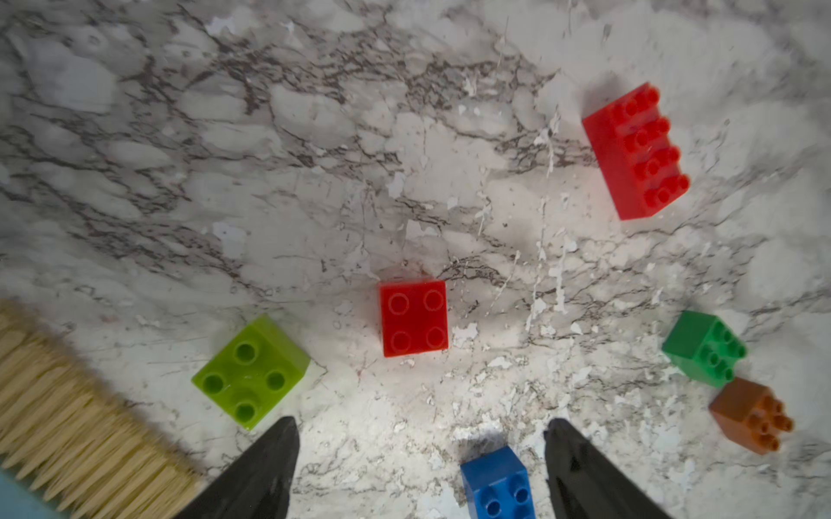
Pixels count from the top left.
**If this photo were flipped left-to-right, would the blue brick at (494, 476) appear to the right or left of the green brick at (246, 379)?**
Left

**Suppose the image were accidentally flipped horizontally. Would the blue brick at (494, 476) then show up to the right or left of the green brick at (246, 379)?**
Left

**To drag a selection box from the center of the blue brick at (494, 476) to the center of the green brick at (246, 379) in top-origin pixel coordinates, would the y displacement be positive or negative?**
Negative

